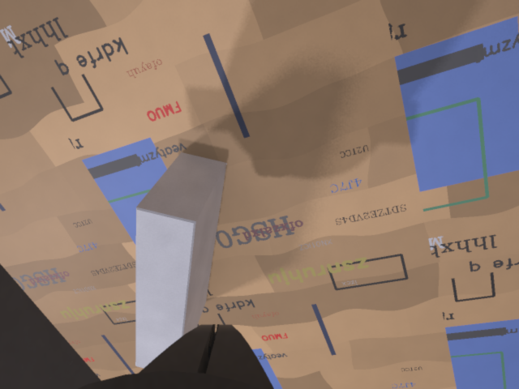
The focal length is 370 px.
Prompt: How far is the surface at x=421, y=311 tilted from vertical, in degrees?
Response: About 90°

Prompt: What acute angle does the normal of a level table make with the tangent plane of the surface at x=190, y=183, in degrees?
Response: About 0°

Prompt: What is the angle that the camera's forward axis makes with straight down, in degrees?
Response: About 31°

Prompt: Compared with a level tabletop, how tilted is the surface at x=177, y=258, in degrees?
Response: About 0°

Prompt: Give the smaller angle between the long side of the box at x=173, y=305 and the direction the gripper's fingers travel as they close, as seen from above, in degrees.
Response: About 79°

